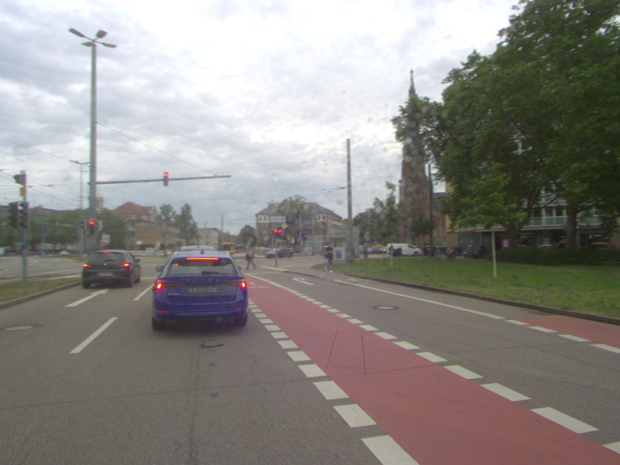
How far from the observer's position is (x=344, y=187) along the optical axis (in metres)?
33.3

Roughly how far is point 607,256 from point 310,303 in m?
26.9

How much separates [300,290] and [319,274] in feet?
28.4

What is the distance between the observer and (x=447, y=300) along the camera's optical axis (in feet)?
37.6

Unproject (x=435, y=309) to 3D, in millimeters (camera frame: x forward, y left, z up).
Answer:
(9856, -3166, -1866)

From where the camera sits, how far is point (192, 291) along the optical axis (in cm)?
657

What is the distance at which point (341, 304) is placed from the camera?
10646mm

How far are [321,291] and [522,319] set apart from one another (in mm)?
6736

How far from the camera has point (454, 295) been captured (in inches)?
505

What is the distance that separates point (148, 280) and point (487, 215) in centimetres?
1554

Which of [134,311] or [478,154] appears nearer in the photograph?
[134,311]

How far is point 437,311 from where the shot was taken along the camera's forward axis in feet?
31.0

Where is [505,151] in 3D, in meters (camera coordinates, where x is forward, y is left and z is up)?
(32.32, -16.09, 6.43)

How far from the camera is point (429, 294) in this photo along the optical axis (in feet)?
43.0

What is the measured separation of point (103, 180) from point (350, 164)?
18.8 m

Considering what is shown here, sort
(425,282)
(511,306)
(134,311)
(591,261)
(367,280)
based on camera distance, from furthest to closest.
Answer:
(591,261), (367,280), (425,282), (511,306), (134,311)

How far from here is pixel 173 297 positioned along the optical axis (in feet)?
21.3

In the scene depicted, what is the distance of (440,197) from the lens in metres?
44.9

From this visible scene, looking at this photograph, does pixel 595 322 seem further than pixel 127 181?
No

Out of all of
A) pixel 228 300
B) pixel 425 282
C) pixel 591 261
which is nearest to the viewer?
pixel 228 300

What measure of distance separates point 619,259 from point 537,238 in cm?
2329

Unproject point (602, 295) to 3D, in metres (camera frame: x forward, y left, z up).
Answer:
(12.03, -9.00, -1.87)
